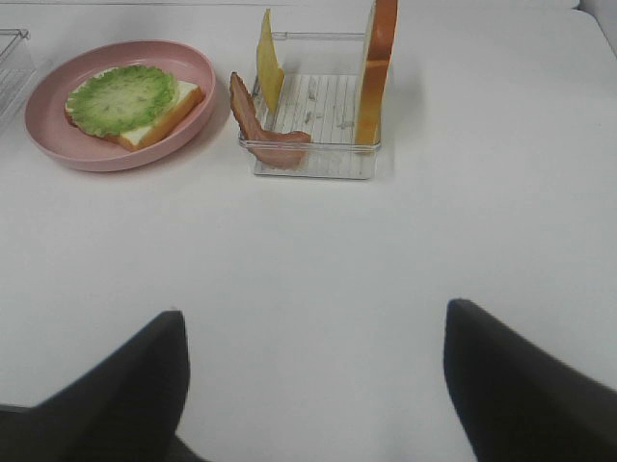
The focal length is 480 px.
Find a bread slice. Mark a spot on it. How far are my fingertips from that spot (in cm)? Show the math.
Where the fingertips would meet: at (309, 338), depth ≈ 12.0 cm
Bread slice: at (138, 139), depth ≈ 48.7 cm
Ahead = object depth - fingertip depth = 48.7 - 12.0 = 36.7 cm
Right of the fingertips ≈ -17.1 cm
Down from the fingertips ≈ -10.6 cm
Straight-line distance = √(ahead² + right² + down²) = √(36.7² + (-17.1)² + (-10.6)²) = 41.9 cm
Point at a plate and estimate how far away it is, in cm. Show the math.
Position in the image: (80, 151)
Edge pixels: (26, 129), (215, 82)
Apparent size = √((215 - 26)² + (129 - 82)²) = 195 px
Real size ≈ 19.8 cm
Distance from the camera = focal length · real size / apparent size = 480 · 19.8 / 195 = 48.7 cm
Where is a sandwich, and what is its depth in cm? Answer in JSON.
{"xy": [129, 106], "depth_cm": 51.2}
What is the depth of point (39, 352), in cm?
37.2
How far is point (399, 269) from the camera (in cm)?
40.3
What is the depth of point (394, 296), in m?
0.39
